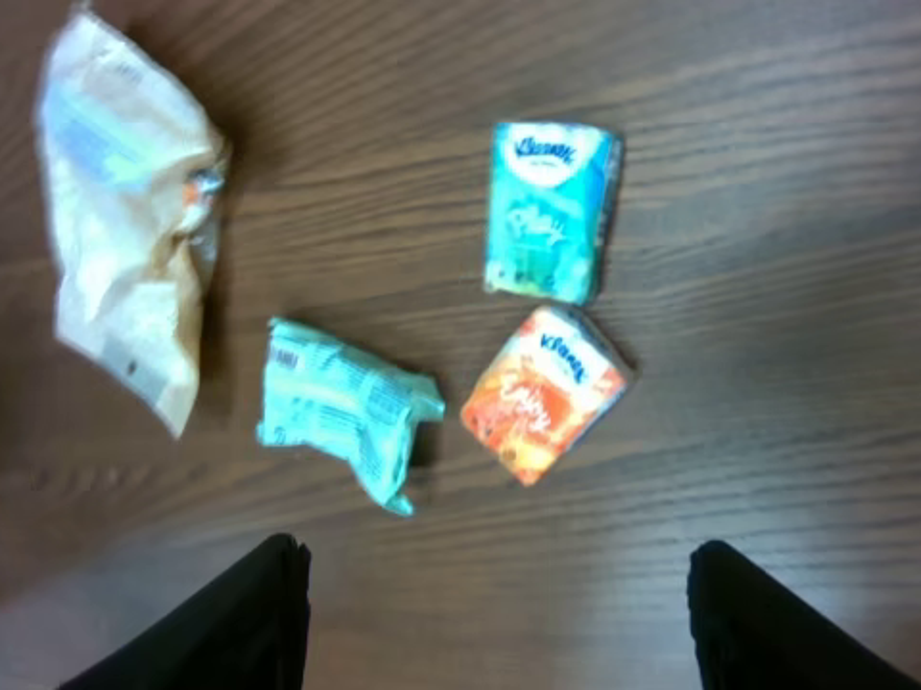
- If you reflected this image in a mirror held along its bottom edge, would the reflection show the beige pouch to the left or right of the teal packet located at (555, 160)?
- left
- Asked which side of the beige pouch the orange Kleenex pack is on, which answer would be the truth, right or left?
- right
